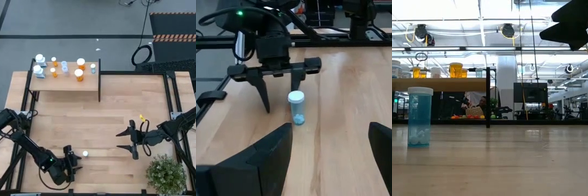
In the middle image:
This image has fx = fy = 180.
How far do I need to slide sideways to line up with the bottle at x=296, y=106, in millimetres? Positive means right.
-38

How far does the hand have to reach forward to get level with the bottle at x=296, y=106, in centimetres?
17.7

